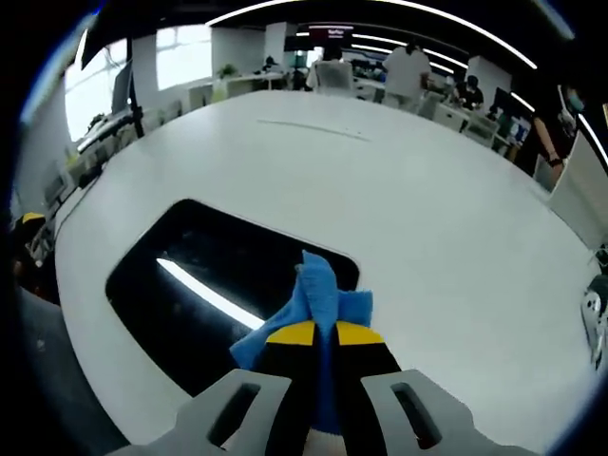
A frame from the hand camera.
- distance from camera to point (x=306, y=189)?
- Approximately 24.6 cm
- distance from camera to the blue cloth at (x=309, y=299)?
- Approximately 11.6 cm
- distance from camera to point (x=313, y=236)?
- Approximately 19.5 cm
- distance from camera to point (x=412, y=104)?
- Approximately 177.3 cm
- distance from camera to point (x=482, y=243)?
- Approximately 20.4 cm
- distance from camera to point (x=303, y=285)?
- Approximately 12.3 cm
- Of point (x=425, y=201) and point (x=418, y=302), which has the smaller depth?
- Point (x=418, y=302)
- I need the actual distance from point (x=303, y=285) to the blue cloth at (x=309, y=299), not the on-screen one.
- Approximately 1.0 cm
